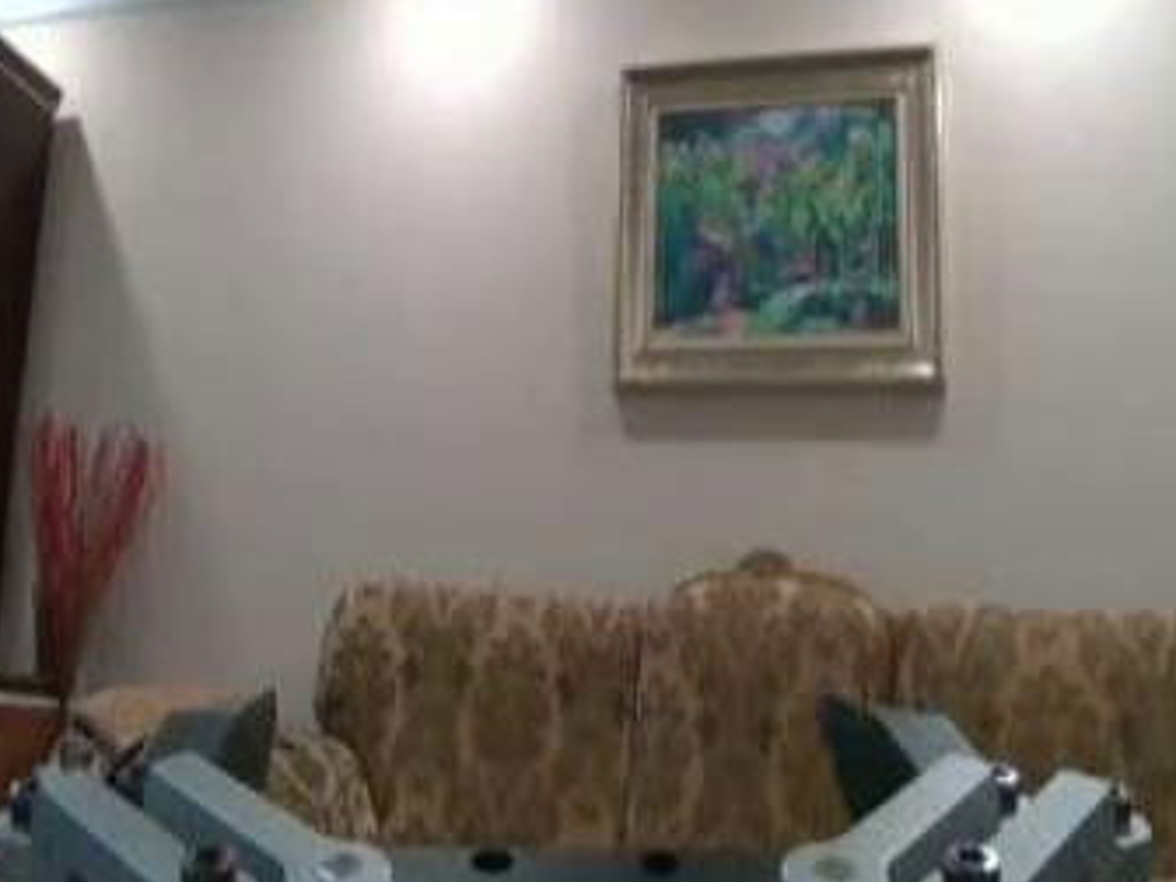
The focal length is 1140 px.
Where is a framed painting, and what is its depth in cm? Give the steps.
Pixel: (778, 180)
Endpoints: (621, 218), (936, 218)
Apparent size = 936 − 621 = 315 px
True size ≈ 74.8 cm
Distance from the camera = focal length × true size ÷ apparent size = 1140 × 74.8 ÷ 315 = 270.7 cm
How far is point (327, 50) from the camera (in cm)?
324.2
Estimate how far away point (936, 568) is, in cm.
251.3
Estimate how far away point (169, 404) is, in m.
3.154
